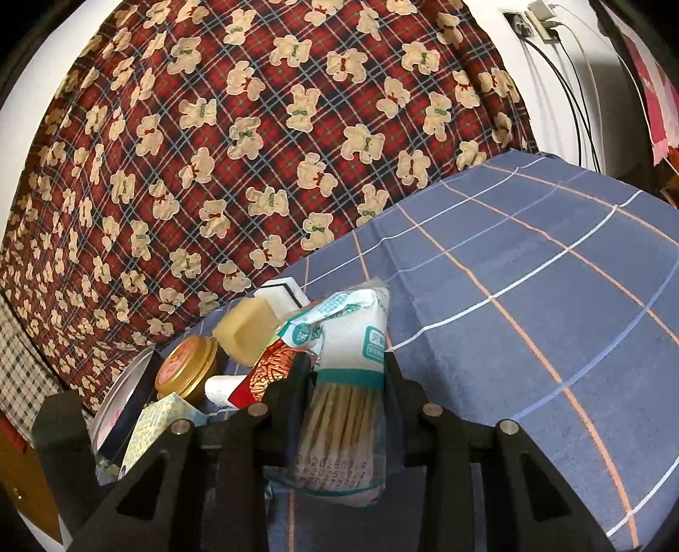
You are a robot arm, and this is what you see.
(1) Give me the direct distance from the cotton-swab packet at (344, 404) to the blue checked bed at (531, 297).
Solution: around 15.7 cm
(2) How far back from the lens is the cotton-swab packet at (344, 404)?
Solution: around 9.2 cm
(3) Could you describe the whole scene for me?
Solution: A blue cloth with white, orange and light blue lines covers a broad surface, with a cluster of small objects on it near a black gripper. Behind it hangs or stands a red and dark plaid fabric printed with teddy bears. Cables run down a white wall in the upper right.
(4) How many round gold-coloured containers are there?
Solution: There is one.
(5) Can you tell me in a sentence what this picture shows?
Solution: A black gripper is at a clear packet of thin sticks, with a group of small items nearby on a blue checked cloth.
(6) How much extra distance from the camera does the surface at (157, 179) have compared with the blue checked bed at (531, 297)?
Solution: around 18.5 cm
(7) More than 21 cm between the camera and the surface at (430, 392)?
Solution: nope
